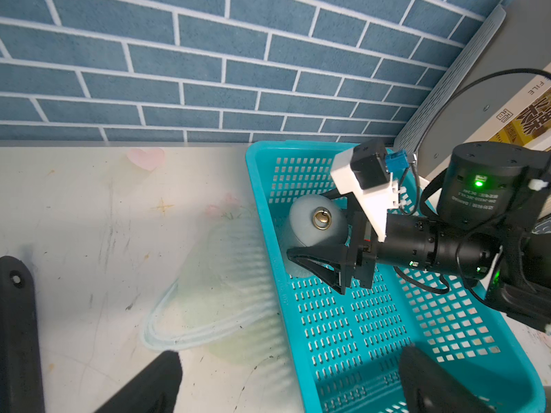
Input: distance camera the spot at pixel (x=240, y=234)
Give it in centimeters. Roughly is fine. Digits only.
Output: 35
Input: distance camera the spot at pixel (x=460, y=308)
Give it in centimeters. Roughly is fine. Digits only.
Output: 27
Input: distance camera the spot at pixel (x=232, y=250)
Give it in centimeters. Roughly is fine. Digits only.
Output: 33
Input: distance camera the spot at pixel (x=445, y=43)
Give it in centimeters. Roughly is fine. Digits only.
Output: 42
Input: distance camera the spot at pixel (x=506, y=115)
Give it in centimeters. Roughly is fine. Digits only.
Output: 29
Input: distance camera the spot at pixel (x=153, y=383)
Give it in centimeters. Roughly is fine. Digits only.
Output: 7
